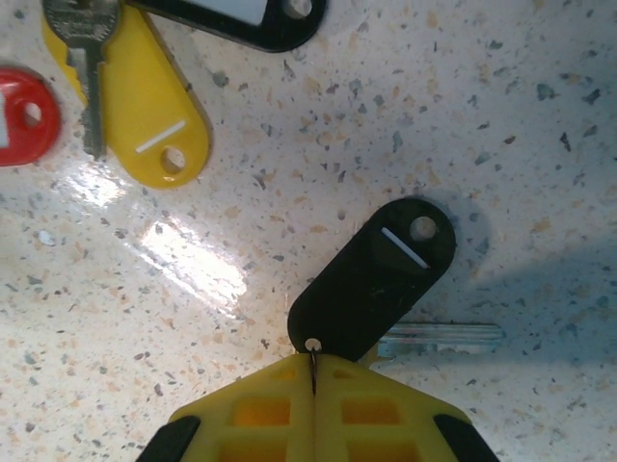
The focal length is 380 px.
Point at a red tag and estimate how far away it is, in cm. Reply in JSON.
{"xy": [26, 135], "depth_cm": 8.8}
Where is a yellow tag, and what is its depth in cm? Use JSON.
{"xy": [155, 125], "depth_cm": 8.6}
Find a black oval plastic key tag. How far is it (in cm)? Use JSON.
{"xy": [399, 254], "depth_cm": 8.9}
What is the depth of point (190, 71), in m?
0.085
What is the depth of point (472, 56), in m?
0.079
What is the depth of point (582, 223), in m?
0.086
